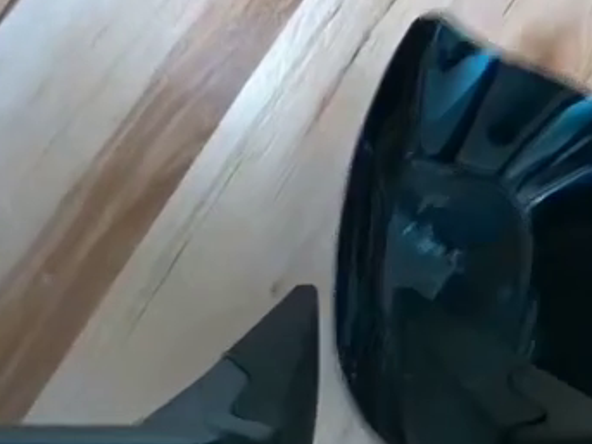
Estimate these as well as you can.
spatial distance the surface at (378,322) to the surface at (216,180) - 4.6 centimeters.
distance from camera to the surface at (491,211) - 12.5 centimeters.
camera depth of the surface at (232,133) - 12.2 centimeters.
